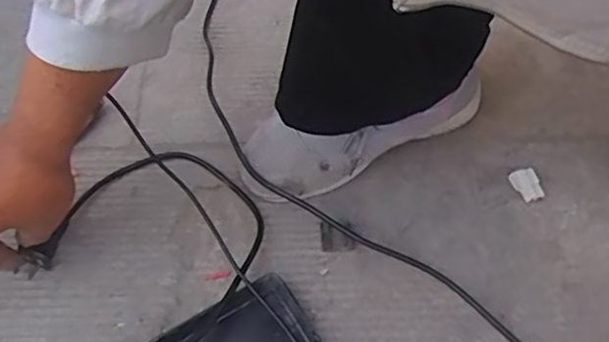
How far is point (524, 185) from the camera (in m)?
0.550
